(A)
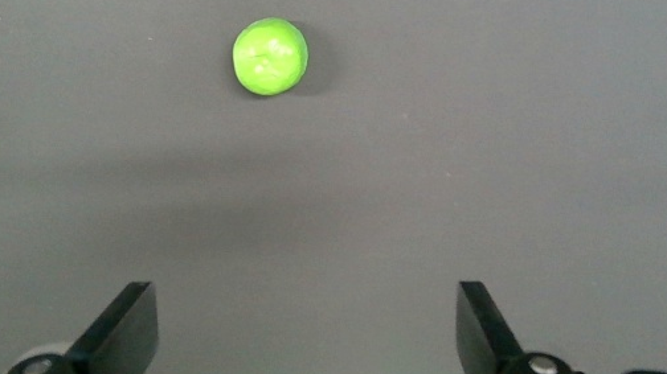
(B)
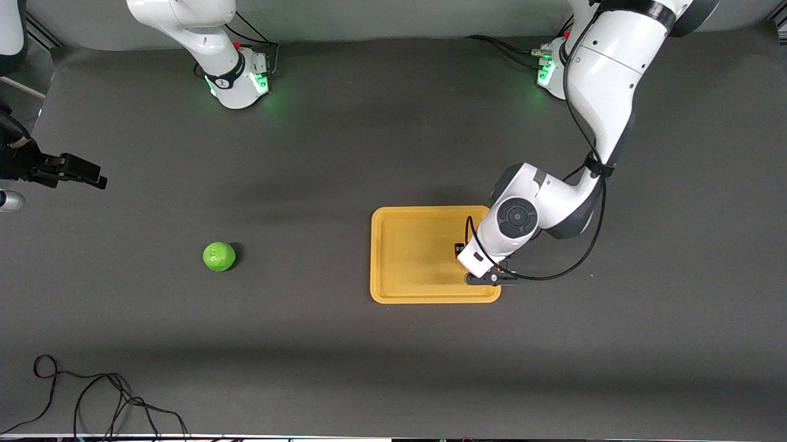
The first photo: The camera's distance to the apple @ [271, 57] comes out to nineteen inches.
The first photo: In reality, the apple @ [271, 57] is three inches wide.
